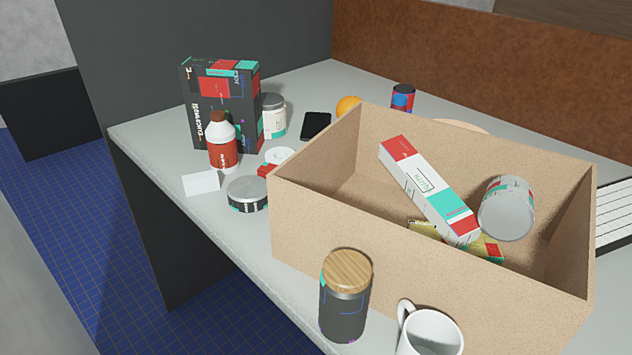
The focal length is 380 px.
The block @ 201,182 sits 746 millimetres from the camera.
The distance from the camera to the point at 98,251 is 1673 millimetres.
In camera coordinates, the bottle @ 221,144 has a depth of 770 millimetres.
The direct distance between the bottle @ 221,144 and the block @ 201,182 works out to 90 millimetres.
